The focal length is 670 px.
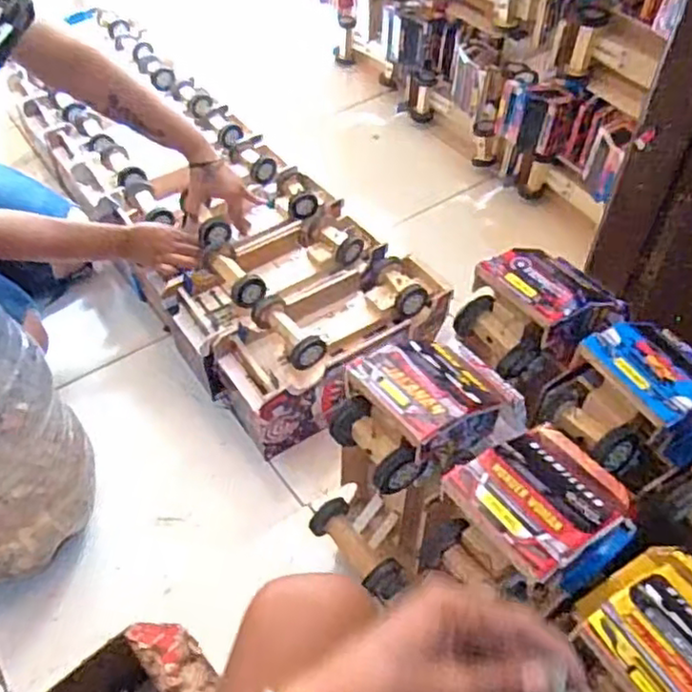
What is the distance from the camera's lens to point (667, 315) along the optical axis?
31.01 inches

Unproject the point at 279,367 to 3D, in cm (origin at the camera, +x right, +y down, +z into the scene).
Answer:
(-9.2, 3.0, 91.7)

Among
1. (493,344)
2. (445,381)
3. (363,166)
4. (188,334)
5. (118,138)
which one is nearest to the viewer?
(445,381)

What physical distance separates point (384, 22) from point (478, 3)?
210 millimetres

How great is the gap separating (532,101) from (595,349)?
686mm

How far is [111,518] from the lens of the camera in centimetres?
86.7

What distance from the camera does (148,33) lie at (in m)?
1.507

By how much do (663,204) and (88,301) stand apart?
35.64 inches

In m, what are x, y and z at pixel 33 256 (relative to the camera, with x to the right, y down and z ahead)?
(-0.478, -0.137, 1.006)

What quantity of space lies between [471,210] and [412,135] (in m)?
0.252

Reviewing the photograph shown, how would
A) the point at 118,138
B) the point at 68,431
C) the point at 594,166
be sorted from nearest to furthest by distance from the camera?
the point at 68,431 → the point at 594,166 → the point at 118,138

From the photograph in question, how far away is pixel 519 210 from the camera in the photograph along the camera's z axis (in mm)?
1299

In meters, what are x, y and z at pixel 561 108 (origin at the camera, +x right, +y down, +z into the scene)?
(0.356, -0.393, 1.107)

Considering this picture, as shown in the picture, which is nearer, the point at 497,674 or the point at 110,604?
the point at 497,674

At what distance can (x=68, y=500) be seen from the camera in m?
0.780

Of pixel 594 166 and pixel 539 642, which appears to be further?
pixel 594 166

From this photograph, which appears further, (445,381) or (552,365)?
(552,365)

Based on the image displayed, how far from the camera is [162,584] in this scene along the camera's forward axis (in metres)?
0.800

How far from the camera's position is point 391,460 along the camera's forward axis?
1.864 feet

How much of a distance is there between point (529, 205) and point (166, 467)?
2.741ft

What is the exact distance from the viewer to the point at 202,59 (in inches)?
58.42

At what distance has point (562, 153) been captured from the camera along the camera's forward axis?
1154 mm

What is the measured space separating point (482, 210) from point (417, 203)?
0.127 meters
